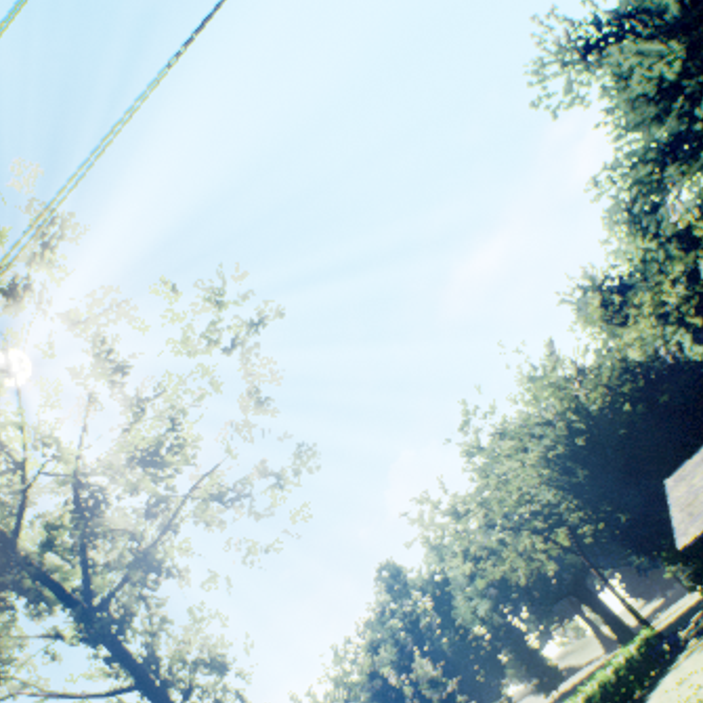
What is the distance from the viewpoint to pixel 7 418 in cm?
1670

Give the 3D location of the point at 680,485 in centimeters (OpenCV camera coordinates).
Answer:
(1160, 497, 2386)

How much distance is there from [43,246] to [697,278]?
176 feet

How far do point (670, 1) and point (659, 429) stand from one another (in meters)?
25.7

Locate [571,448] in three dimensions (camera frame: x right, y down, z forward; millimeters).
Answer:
(14966, 7043, 46289)

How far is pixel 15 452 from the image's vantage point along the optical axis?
17188 mm

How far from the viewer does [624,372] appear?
47717 millimetres

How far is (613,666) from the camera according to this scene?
39005 mm

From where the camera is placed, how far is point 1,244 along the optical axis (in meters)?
18.0

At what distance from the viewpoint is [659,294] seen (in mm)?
57589

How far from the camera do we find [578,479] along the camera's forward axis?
144 ft

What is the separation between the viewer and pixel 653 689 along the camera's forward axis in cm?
3600

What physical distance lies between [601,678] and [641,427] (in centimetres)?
1609

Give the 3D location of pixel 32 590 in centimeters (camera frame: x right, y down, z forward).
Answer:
(-934, 703, 1821)

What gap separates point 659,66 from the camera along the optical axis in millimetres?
41169
